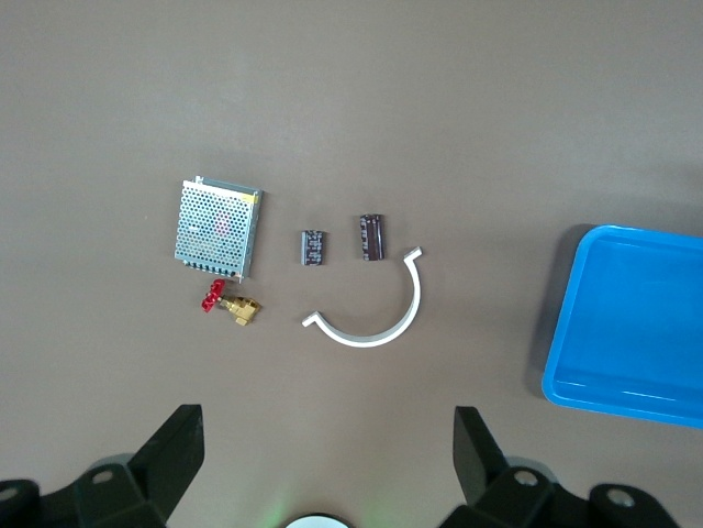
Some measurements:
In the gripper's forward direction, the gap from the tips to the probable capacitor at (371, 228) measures 42.4 cm.
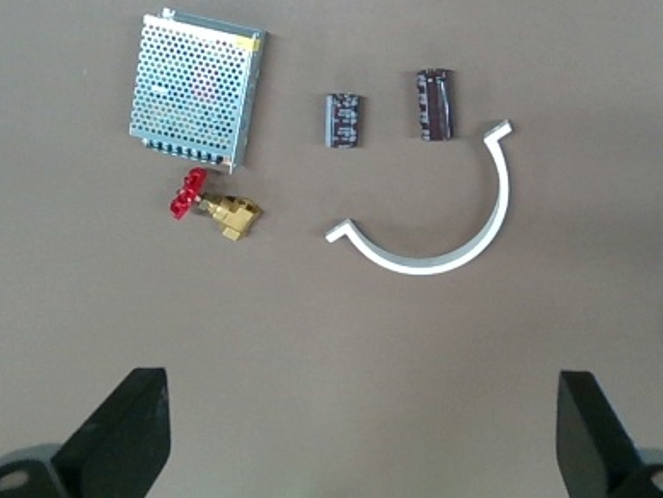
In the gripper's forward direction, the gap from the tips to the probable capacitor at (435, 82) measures 42.8 cm.
